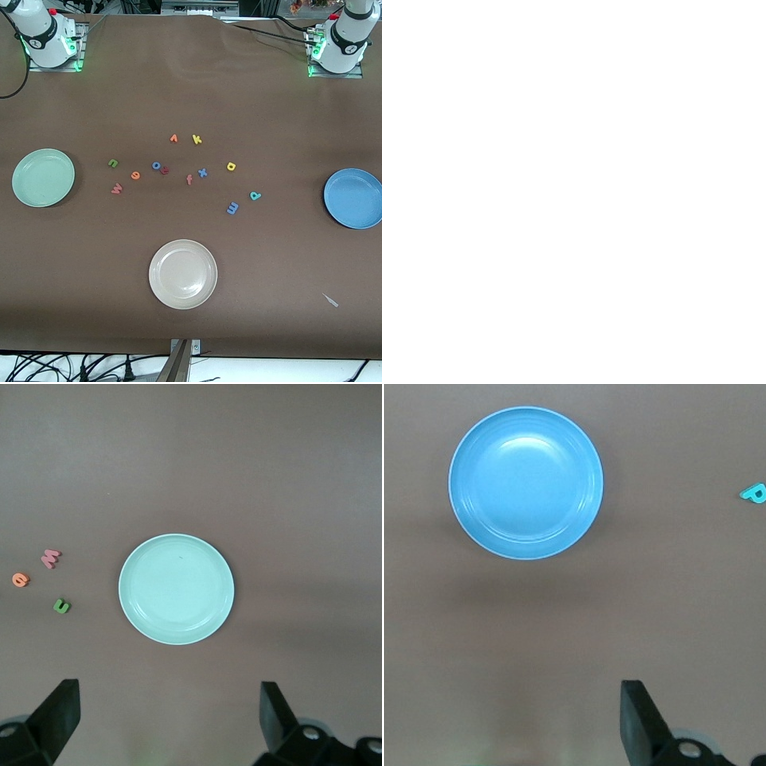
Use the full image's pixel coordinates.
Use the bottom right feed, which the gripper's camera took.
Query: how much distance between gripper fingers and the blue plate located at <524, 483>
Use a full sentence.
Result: From the end effector fingertips to the blue plate located at <524, 483> it is 407 millimeters.
